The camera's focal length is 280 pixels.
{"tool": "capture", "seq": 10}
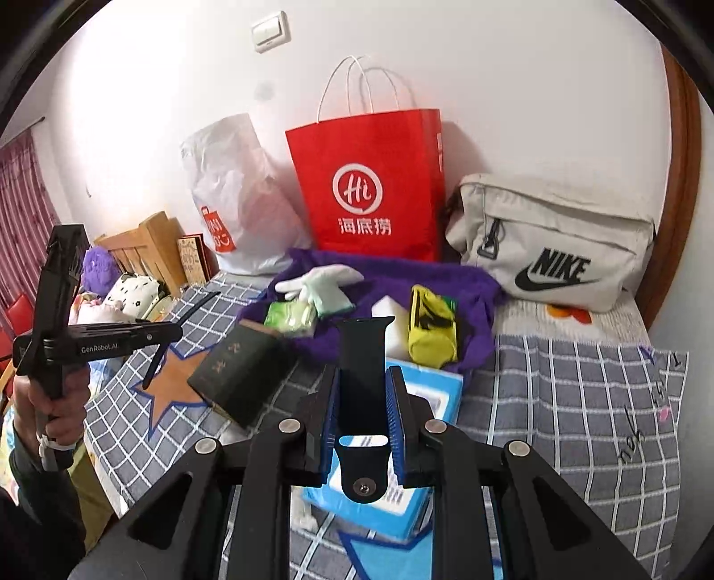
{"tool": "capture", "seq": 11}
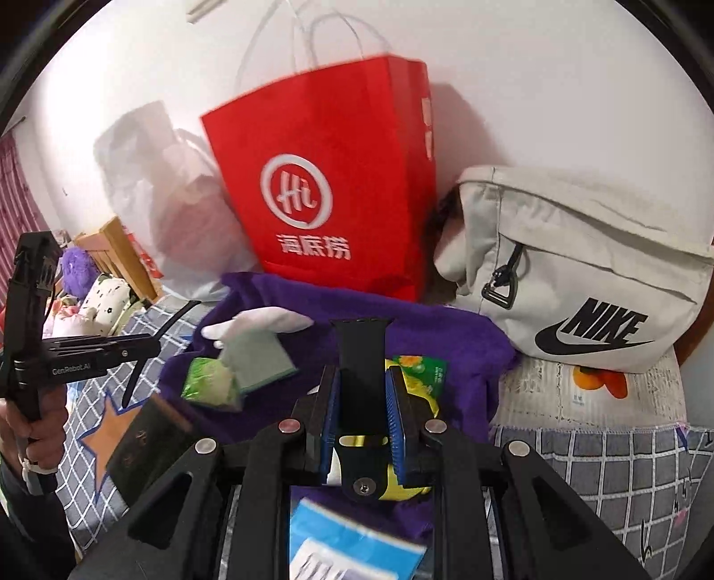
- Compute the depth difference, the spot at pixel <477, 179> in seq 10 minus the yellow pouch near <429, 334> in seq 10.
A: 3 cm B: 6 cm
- B: 6 cm
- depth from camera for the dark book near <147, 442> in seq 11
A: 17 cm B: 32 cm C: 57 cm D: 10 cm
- A: 17 cm
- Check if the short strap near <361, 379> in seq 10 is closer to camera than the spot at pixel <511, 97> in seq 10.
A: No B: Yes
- B: Yes
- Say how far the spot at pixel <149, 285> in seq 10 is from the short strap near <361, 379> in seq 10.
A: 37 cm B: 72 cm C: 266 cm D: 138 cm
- D: 138 cm
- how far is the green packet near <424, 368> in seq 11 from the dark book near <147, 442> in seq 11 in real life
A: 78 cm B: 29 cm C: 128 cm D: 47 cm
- B: 29 cm
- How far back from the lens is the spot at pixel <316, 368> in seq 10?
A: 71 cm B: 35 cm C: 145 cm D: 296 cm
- B: 35 cm
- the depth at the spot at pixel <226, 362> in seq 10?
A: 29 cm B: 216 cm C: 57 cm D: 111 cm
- A: 29 cm
